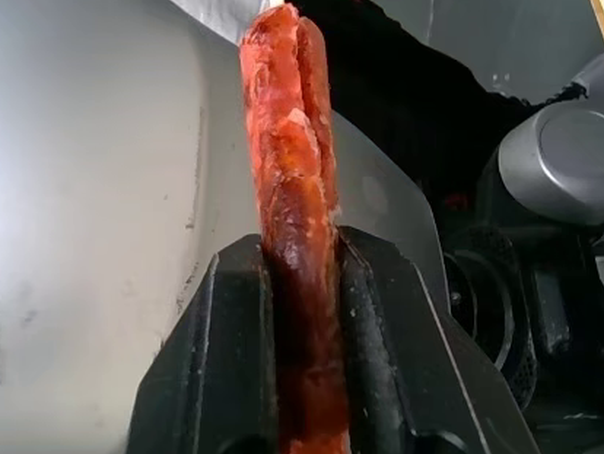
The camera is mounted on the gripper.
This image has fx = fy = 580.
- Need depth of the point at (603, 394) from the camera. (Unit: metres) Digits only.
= 0.356
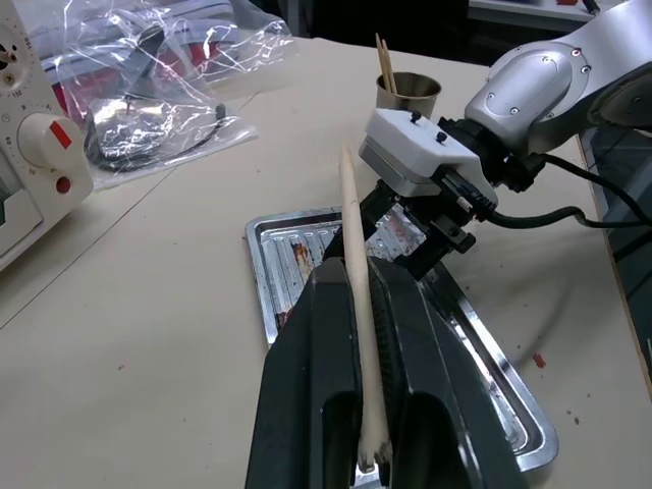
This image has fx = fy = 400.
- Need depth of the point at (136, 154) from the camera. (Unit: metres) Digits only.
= 0.402
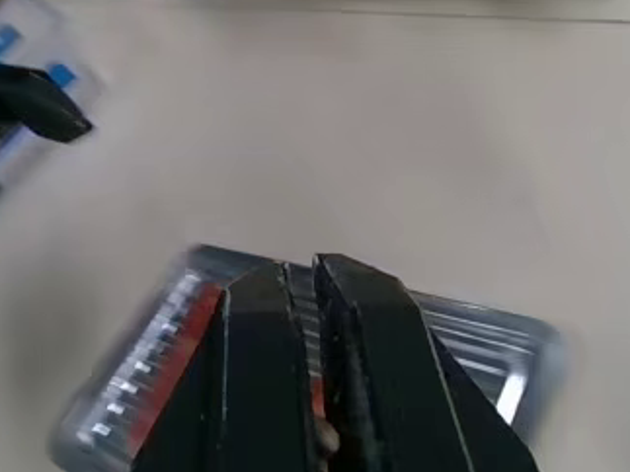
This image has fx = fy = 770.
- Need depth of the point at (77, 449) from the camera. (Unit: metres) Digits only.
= 0.376
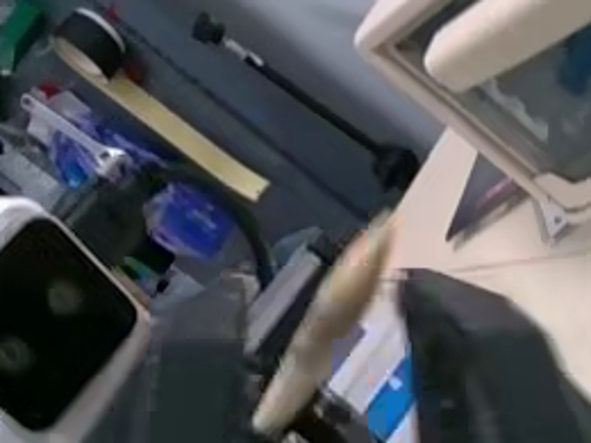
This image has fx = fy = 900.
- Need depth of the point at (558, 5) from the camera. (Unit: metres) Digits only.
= 0.343
